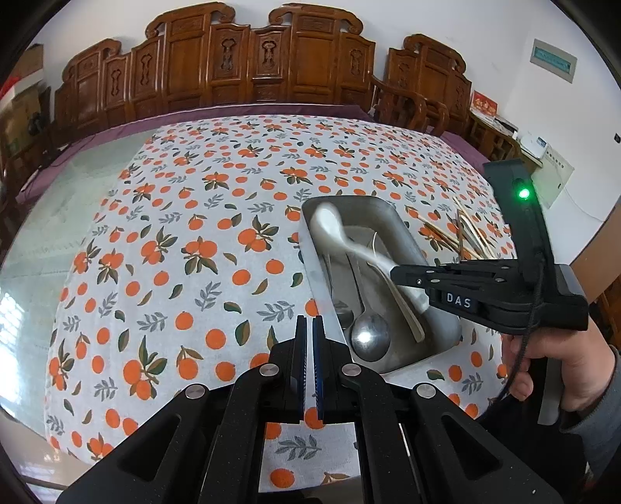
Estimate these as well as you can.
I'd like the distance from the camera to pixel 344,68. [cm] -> Approx. 99.4 cm.
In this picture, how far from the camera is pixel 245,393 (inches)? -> Approx. 2.6 in.
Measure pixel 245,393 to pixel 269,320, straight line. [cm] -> Approx. 17.0 cm.
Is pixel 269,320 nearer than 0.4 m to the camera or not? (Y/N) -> Y.
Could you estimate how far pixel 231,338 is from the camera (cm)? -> Approx. 21.6 cm.
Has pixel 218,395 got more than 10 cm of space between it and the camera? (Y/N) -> N.
